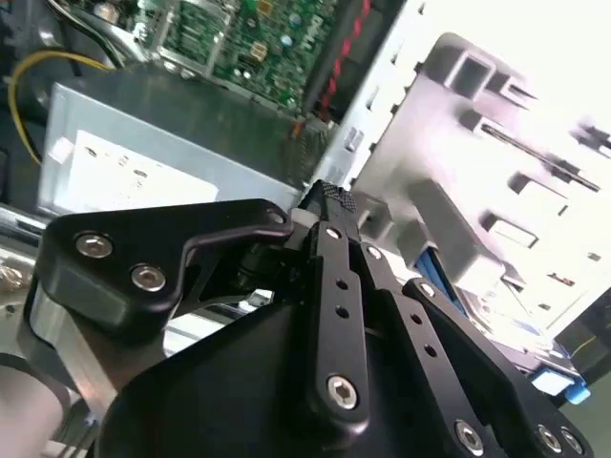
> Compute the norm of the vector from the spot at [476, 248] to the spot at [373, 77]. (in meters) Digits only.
0.146
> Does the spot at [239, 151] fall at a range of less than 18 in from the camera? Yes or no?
yes
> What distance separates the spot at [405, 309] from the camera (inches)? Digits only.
3.8
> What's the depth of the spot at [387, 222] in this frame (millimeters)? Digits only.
355
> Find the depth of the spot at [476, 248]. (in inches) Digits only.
10.1
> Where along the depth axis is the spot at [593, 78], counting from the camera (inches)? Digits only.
13.1
